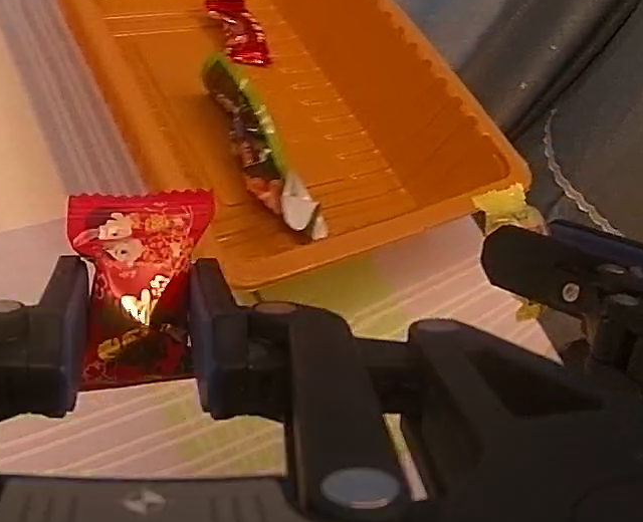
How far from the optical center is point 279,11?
1.673ft

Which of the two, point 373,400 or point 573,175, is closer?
point 373,400

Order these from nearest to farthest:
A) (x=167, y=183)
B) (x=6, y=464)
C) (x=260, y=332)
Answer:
(x=260, y=332) < (x=6, y=464) < (x=167, y=183)

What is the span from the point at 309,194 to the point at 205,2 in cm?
16.1

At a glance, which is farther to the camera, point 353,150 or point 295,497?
point 353,150

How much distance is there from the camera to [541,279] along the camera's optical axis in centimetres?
20.5

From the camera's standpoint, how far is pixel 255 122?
39.6cm

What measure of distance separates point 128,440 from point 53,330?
0.22 metres

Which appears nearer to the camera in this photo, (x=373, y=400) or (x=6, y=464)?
(x=373, y=400)

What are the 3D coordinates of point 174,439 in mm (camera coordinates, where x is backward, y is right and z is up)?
(-316, -60, -78)

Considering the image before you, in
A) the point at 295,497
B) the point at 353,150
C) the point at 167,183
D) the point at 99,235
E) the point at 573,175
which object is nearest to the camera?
the point at 295,497

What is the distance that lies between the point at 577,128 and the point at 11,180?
1.15 m

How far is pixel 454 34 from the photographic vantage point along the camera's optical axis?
1218mm

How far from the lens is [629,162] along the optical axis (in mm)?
1208

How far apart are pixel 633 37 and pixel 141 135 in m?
1.11

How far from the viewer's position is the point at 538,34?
4.437 feet

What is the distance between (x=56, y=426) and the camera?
294mm

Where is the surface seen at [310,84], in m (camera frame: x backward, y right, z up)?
(-0.483, -0.006, 0.114)

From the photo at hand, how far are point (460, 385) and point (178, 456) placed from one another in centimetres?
24.5

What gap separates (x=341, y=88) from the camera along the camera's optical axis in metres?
0.49

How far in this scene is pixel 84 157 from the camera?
0.37m

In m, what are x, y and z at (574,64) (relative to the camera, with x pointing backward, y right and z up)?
(-1.383, 0.507, 0.353)

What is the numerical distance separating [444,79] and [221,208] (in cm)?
15.6
